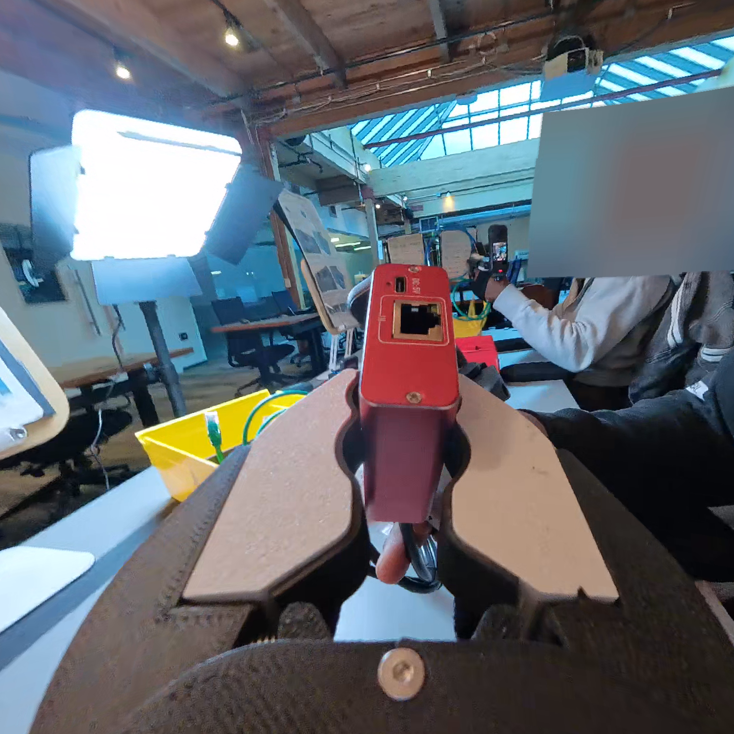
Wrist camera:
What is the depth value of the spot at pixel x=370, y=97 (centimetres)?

500.9

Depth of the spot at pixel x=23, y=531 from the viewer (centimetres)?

203.3

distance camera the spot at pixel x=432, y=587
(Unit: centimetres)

28.1

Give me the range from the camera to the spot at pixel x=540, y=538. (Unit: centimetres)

6.6

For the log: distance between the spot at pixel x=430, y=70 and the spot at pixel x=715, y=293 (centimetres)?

496.8

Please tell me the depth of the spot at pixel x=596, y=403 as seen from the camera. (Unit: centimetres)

96.3

